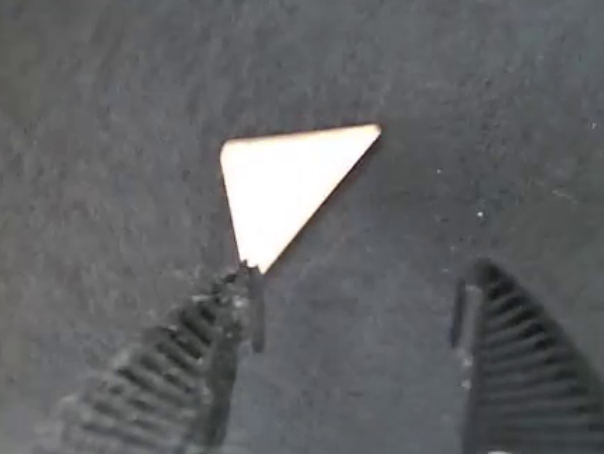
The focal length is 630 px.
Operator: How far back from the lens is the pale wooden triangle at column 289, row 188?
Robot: From the viewpoint of this photo, the pale wooden triangle at column 289, row 188 is 14.0 centimetres away.
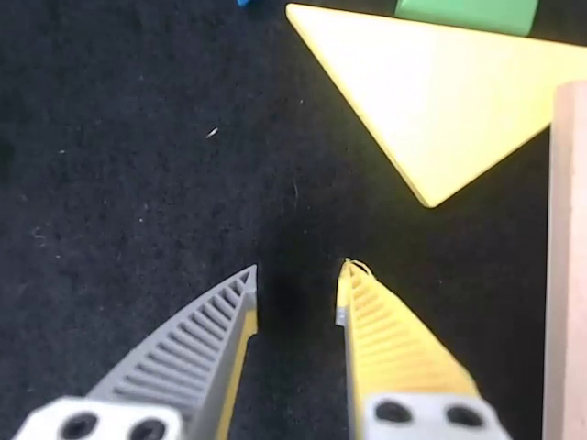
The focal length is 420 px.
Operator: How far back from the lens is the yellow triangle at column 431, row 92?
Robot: From the viewpoint of this photo, the yellow triangle at column 431, row 92 is 11.1 centimetres away.
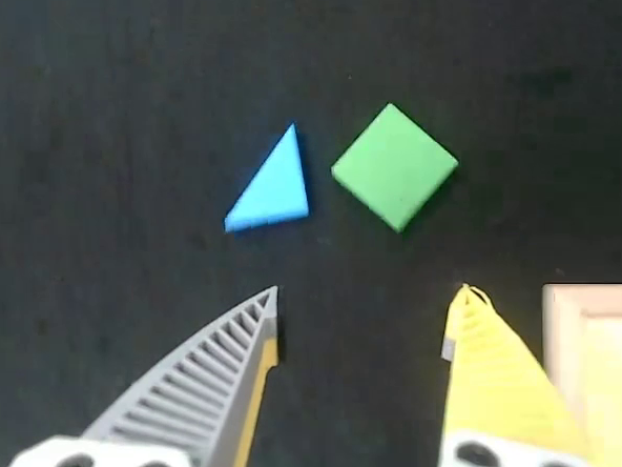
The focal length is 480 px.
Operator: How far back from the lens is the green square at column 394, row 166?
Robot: From the viewpoint of this photo, the green square at column 394, row 166 is 17.9 centimetres away.
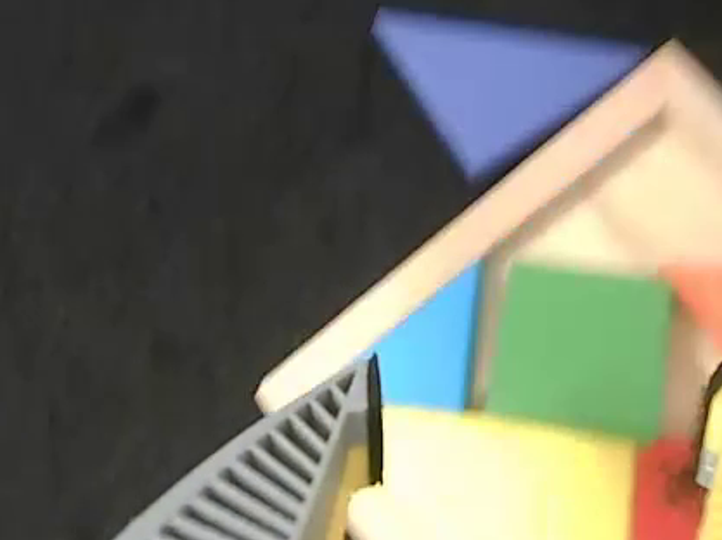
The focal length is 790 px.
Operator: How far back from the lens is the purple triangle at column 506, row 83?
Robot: From the viewpoint of this photo, the purple triangle at column 506, row 83 is 17.8 centimetres away.
